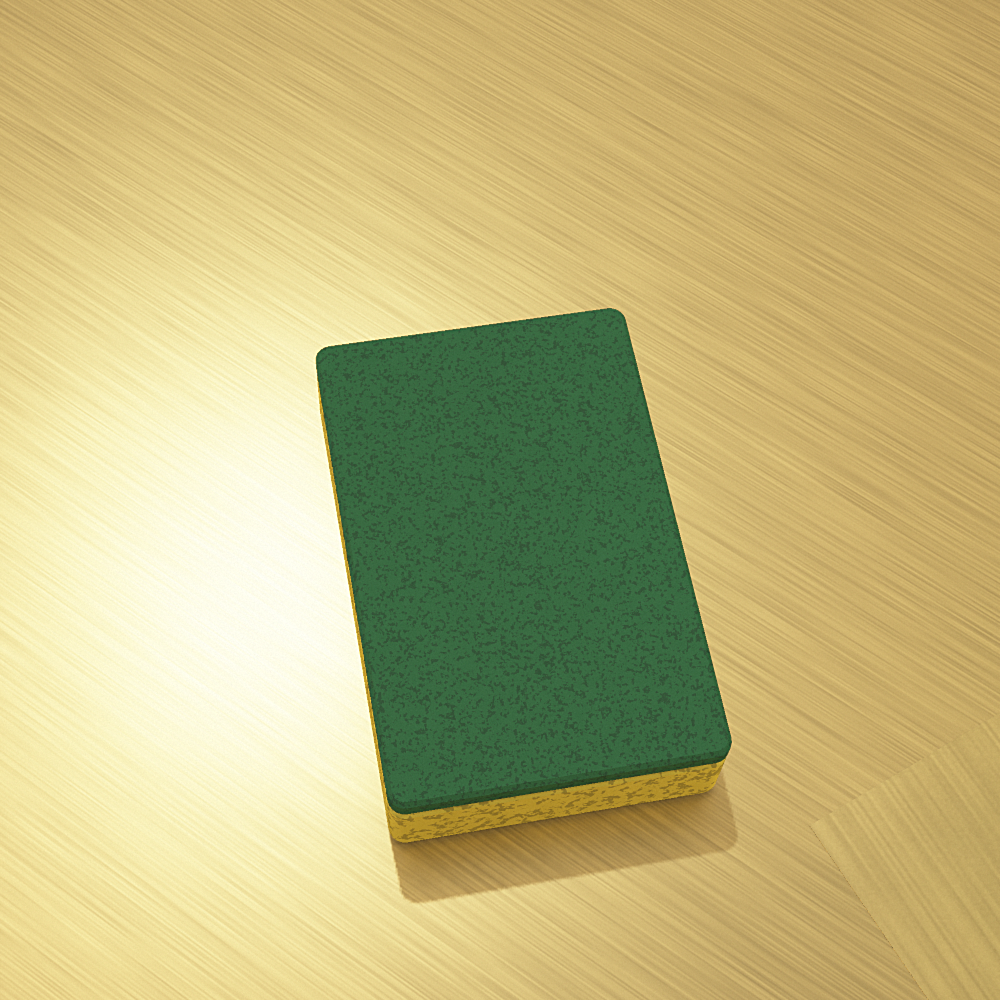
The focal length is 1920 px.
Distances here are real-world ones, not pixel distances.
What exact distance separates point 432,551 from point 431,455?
0.95 inches

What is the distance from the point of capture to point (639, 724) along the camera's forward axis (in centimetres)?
40.6

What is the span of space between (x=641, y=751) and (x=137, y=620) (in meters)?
0.122

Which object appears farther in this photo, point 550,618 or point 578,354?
point 578,354

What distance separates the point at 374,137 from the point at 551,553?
14.3cm

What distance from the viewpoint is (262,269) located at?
486 mm

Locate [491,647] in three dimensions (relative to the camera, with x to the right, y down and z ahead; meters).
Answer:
(-0.002, 0.032, 0.413)

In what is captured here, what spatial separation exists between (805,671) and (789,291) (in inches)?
4.11

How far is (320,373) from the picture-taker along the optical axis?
1.452 ft

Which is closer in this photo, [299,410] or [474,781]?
[474,781]

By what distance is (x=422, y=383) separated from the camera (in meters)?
0.442

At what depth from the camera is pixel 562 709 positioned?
40.7cm

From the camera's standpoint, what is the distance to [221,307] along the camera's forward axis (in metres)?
0.481

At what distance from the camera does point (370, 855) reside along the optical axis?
418 mm

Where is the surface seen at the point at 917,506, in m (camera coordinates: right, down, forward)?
(0.101, 0.002, 0.463)

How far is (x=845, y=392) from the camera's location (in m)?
0.477

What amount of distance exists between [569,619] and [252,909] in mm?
92

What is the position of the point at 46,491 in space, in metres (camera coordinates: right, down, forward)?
(-0.108, -0.002, 0.455)

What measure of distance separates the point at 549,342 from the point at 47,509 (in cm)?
12.5

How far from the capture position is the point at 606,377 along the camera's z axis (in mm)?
445

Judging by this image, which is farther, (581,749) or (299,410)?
(299,410)
